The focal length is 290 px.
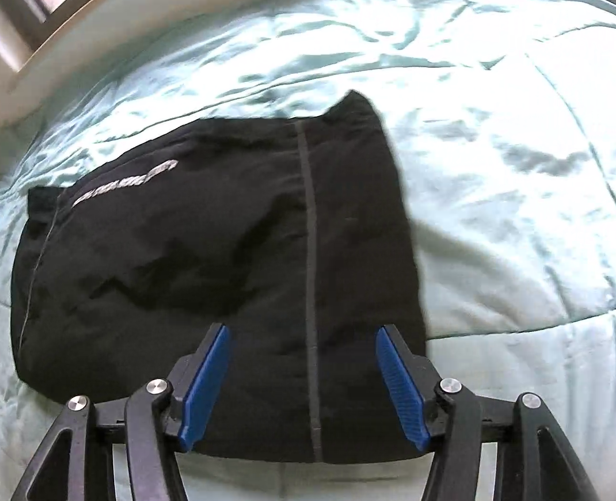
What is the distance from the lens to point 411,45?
0.337 meters

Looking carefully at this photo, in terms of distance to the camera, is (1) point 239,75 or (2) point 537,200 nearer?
(2) point 537,200

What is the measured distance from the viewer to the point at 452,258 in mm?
227

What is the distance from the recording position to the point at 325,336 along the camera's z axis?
0.171 meters

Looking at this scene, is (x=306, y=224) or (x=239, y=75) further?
(x=239, y=75)

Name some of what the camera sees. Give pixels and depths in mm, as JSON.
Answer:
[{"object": "quilt", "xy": [519, 174], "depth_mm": 233}]

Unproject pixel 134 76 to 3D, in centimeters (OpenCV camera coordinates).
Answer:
(-36.6, -37.0, 45.9)

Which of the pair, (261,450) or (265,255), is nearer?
(261,450)

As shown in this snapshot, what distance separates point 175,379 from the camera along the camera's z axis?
0.253ft

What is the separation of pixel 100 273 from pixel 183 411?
0.206 m

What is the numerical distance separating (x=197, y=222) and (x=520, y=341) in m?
0.277

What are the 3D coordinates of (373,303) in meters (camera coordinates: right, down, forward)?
(0.040, 0.032, 0.174)

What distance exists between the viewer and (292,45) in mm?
382

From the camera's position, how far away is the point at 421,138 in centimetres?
27.2

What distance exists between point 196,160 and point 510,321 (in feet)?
1.005

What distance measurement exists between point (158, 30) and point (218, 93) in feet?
1.199

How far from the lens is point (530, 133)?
0.748 ft

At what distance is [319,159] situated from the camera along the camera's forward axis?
0.782 feet
